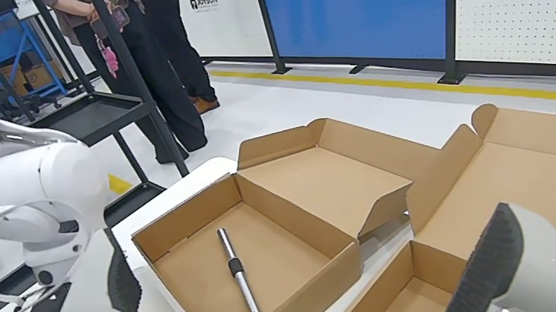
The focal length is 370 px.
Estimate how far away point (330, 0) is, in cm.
231.0
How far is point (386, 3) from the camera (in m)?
2.106
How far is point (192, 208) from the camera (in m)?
0.641
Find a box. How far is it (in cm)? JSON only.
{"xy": [300, 262], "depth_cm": 53.9}
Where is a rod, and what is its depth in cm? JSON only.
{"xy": [236, 265], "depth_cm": 54.4}
